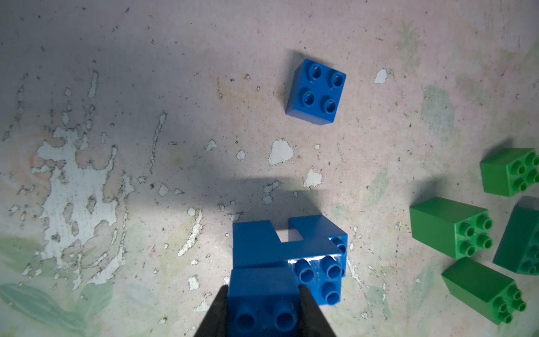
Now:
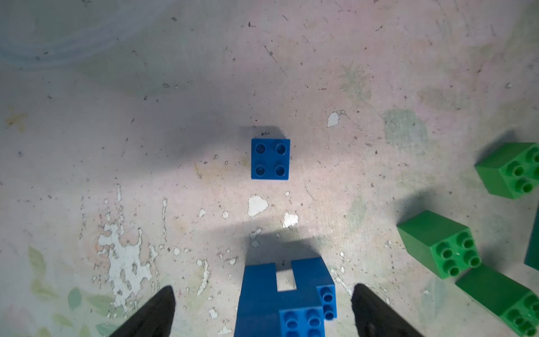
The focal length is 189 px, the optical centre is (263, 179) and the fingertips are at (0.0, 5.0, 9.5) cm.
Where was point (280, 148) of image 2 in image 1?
[336, 79]
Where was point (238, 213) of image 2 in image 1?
[257, 156]
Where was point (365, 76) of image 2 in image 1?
[419, 41]
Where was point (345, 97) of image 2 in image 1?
[397, 56]
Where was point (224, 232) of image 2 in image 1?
[233, 177]
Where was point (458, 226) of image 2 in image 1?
[478, 209]
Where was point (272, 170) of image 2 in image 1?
[320, 104]
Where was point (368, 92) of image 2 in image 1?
[418, 59]
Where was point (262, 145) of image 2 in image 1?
[319, 68]
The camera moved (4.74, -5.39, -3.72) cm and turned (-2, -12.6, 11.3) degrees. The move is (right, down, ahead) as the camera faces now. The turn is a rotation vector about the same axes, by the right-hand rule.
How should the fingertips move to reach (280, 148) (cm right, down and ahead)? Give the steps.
Same point in image 1: (336, 79)
Lens distortion: small
Without the rotation = (336, 79) rotated by (2, 12.6, -11.3) degrees = (365, 40)
Shift in y = 40 - 148 = -108 px
Pixels from centre = 40 - 179 = -139 px
Depth = (focal length * move down - pixels from centre * move ahead) / shift = (189 * (-5.39) - (-139) * (-3.72)) / (-108) = (-1018.71 - 517.08) / (-108) = -1535.79 / (-108) = 14.2 cm
Right of the camera = (x - centre x) * depth / focal length = (280 - 263) * 14.2 / 189 = 1.3 cm
Down from the camera = (y - centre y) * depth / focal length = (148 - 179) * 14.2 / 189 = -2.3 cm
Offset = (right, down, depth) - fingertips = (1.3, -2.3, 14.2) - (0.0, 5.0, 9.5) = (1.3, -7.3, 4.7) cm
Between the fingers? no
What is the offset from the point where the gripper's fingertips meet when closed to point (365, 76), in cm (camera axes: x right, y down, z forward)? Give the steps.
Same point in image 1: (419, 41)
Lens distortion: small
Without the rotation = (419, 41) rotated by (2, 12.6, -11.3) degrees = (470, -45)
Shift in y = -45 - 76 = -121 px
Pixels from centre = -45 - 179 = -224 px
Depth = (focal length * move down - pixels from centre * move ahead) / shift = (189 * (-5.39) - (-224) * (-3.72)) / (-121) = (-1018.71 - 833.28) / (-121) = -1851.99 / (-121) = 15.3 cm
Right of the camera ≈ 8.3 cm
Down from the camera ≈ -7.9 cm
Offset = (right, down, depth) - fingertips = (8.3, -7.9, 15.3) - (0.0, 5.0, 9.5) = (8.3, -12.9, 5.8) cm
Between the fingers? no
